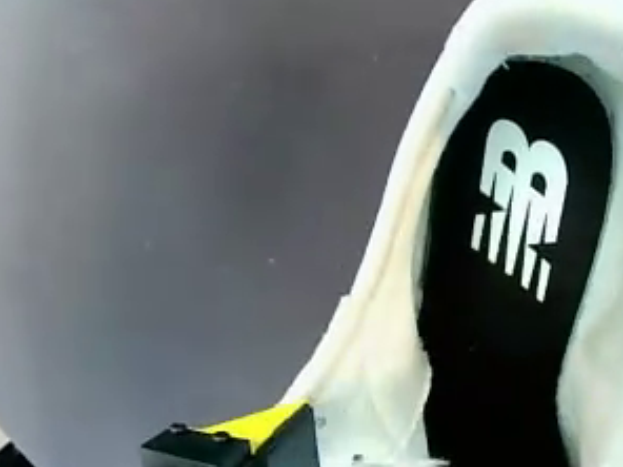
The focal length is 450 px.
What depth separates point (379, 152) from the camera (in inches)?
7.41

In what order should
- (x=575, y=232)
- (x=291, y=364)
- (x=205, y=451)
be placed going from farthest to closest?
1. (x=291, y=364)
2. (x=575, y=232)
3. (x=205, y=451)

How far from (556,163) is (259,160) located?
0.446 feet

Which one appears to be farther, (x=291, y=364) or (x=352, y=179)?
(x=291, y=364)

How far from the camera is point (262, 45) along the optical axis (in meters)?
0.204

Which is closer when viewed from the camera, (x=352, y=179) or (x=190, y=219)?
(x=352, y=179)

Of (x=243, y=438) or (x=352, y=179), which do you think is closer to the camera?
(x=243, y=438)

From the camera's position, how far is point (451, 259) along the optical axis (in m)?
0.148

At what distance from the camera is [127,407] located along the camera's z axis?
0.299 metres

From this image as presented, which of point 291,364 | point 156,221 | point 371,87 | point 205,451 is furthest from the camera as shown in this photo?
point 156,221

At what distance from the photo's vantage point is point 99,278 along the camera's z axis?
281 millimetres

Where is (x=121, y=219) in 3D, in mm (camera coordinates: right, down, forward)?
(-123, -9, 262)

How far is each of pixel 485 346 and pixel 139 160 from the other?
0.211m

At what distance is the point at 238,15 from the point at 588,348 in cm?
21.8

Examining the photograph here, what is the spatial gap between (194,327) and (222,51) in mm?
148

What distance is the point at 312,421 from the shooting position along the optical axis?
0.359 ft

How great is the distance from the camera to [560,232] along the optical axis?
0.423 ft

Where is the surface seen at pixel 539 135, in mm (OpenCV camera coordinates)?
(72, -33, 127)

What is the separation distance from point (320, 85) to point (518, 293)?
0.124 m

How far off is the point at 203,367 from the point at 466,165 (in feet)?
0.633

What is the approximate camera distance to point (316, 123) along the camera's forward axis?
19.8 cm

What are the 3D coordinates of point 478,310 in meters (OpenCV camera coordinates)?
(0.058, 0.027, 0.146)

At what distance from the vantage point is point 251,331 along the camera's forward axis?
0.765 feet
